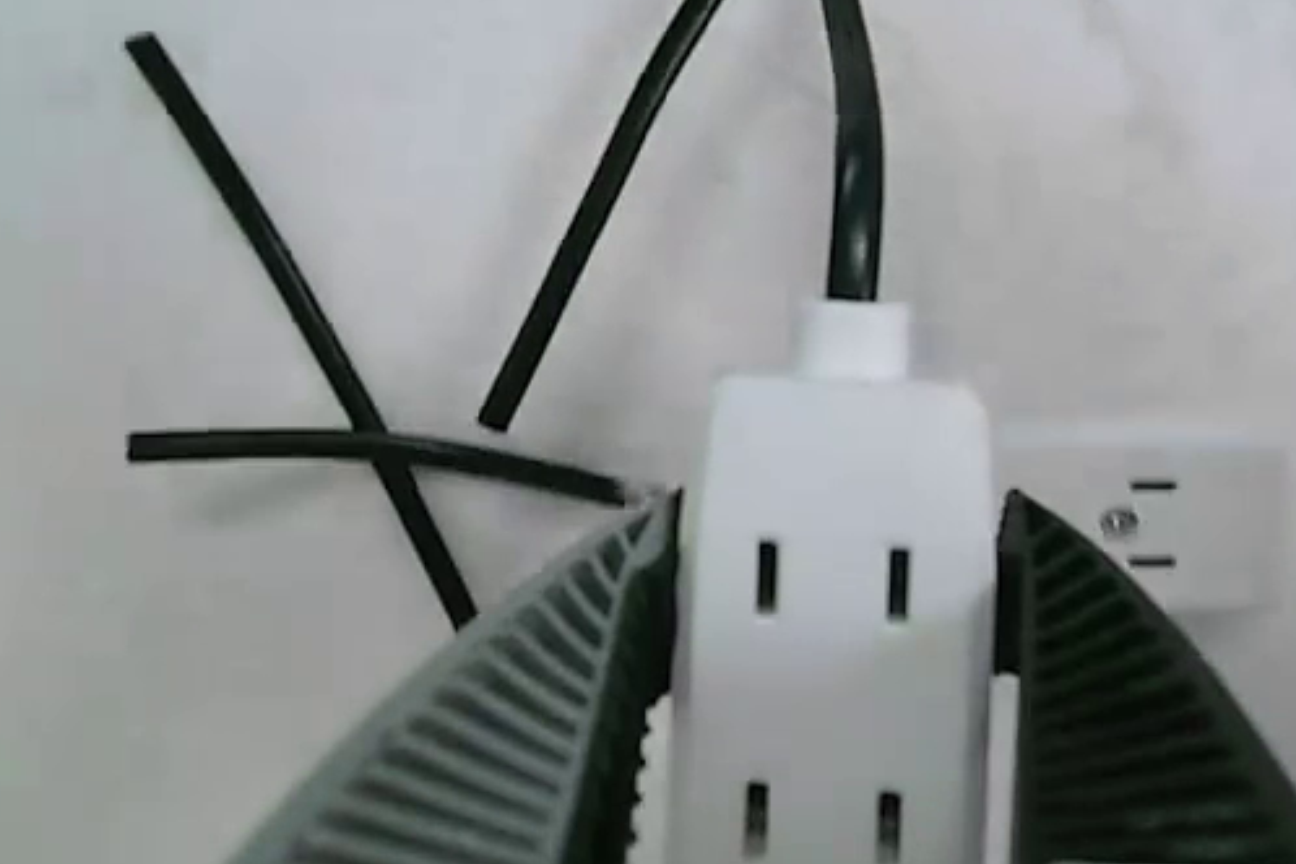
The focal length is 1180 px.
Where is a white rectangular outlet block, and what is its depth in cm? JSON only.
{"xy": [831, 698], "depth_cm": 11.2}
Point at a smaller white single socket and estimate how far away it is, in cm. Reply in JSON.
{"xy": [1161, 519], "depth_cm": 18.1}
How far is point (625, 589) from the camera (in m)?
0.112
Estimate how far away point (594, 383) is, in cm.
18.1
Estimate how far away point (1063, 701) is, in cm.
9.8
